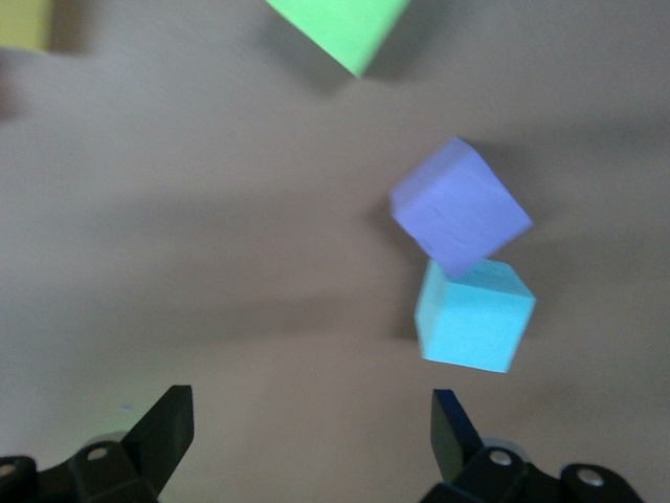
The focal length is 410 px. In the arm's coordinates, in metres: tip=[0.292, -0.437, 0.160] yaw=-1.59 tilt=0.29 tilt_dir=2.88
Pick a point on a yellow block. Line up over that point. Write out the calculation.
Yellow block: at (24, 18)
Where the gripper would land: (339, 258)
Offset right in the image ≈ -0.195 m
Offset up in the image ≈ 0.169 m
Image right, in the arm's axes = (cos(yaw), sin(yaw)) = (cos(-1.59), sin(-1.59)) = (-0.019, -1.000)
Image up, in the arm's axes = (-sin(yaw), cos(yaw)) = (1.000, -0.019)
Move = offset right × image right + offset up × image up = -0.195 × (-0.019, -1.000) + 0.169 × (1.000, -0.019) = (0.173, 0.192) m
Goal = tip + move = (0.292, -0.437) + (0.173, 0.192) = (0.465, -0.245) m
Distance to move = √(0.173² + 0.192²) = 0.258 m
Lined up before moving (within 0.02 m)? 0.258 ≥ 0.02, so no
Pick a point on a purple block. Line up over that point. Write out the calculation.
Purple block: at (452, 204)
Where the gripper would land: (339, 258)
Offset right in the image ≈ 0.072 m
Offset up in the image ≈ 0.058 m
Image right, in the arm's axes = (cos(yaw), sin(yaw)) = (cos(-1.59), sin(-1.59)) = (-0.019, -1.000)
Image up, in the arm's axes = (-sin(yaw), cos(yaw)) = (1.000, -0.019)
Move = offset right × image right + offset up × image up = 0.072 × (-0.019, -1.000) + 0.058 × (1.000, -0.019) = (0.057, -0.073) m
Goal = tip + move = (0.292, -0.437) + (0.057, -0.073) = (0.349, -0.510) m
Distance to move = √(0.057² + (-0.073)²) = 0.093 m
Lined up before moving (within 0.02 m)? 0.093 ≥ 0.02, so no
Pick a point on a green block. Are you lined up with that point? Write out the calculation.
Green block: at (350, 28)
Where the gripper would land: (339, 258)
Offset right in the image ≈ 0.012 m
Offset up in the image ≈ 0.151 m
Image right, in the arm's axes = (cos(yaw), sin(yaw)) = (cos(-1.59), sin(-1.59)) = (-0.019, -1.000)
Image up, in the arm's axes = (-sin(yaw), cos(yaw)) = (1.000, -0.019)
Move = offset right × image right + offset up × image up = 0.012 × (-0.019, -1.000) + 0.151 × (1.000, -0.019) = (0.151, -0.015) m
Goal = tip + move = (0.292, -0.437) + (0.151, -0.015) = (0.443, -0.452) m
Distance to move = √(0.151² + (-0.015)²) = 0.152 m
Lined up (within 0.02 m)? 0.152 ≥ 0.02, so no
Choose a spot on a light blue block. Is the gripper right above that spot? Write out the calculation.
Light blue block: at (473, 314)
Where the gripper would land: (339, 258)
Offset right in the image ≈ 0.091 m
Offset up in the image ≈ -0.016 m
Image right, in the arm's axes = (cos(yaw), sin(yaw)) = (cos(-1.59), sin(-1.59)) = (-0.019, -1.000)
Image up, in the arm's axes = (-sin(yaw), cos(yaw)) = (1.000, -0.019)
Move = offset right × image right + offset up × image up = 0.091 × (-0.019, -1.000) + (-0.016) × (1.000, -0.019) = (-0.018, -0.091) m
Goal = tip + move = (0.292, -0.437) + (-0.018, -0.091) = (0.274, -0.528) m
Distance to move = √((-0.018)² + (-0.091)²) = 0.093 m
Lined up (within 0.02 m)? 0.093 ≥ 0.02, so no
